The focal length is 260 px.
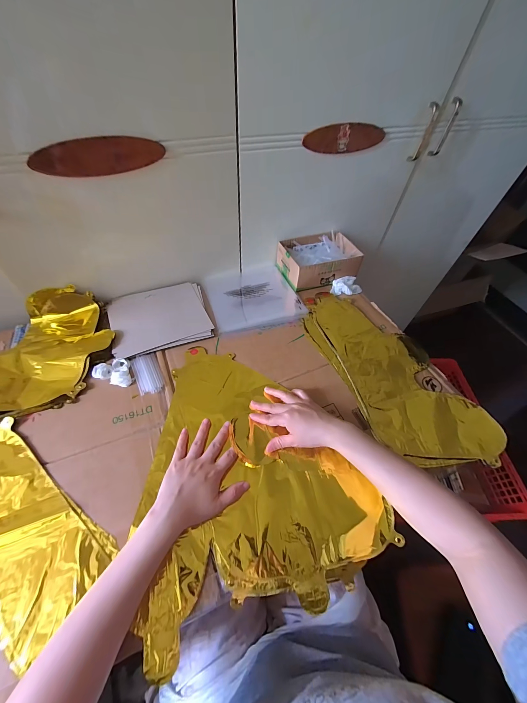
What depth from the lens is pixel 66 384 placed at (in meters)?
0.470

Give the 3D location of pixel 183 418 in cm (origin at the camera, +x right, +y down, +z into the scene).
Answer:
(-13.7, 11.5, 44.3)

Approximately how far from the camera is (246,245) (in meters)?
0.695

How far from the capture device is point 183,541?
0.349 meters

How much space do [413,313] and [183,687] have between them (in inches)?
58.81

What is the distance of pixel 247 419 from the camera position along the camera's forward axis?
1.494 ft

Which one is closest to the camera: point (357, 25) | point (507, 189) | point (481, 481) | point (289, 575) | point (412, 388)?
point (289, 575)

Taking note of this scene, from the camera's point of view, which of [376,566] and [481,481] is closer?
[376,566]

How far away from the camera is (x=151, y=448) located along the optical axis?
1.351ft

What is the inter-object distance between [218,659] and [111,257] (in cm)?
71.9

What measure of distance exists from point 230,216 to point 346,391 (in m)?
0.488

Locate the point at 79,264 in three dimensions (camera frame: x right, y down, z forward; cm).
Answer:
(-37.6, -17.9, 53.1)

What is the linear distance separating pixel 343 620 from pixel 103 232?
813 mm

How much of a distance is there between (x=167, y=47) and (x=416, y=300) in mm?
1360

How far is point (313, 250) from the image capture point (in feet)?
2.257

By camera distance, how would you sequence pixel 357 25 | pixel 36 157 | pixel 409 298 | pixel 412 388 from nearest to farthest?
pixel 36 157 < pixel 412 388 < pixel 357 25 < pixel 409 298

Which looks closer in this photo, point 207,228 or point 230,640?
point 230,640

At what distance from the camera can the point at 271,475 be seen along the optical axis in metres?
0.402

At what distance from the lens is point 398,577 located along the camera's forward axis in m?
0.592

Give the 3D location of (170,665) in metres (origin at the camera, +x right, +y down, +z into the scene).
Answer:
(-0.104, 0.350, 0.289)

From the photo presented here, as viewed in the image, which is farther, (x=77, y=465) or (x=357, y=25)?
(x=357, y=25)

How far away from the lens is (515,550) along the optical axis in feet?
0.922

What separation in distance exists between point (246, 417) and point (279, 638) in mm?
322
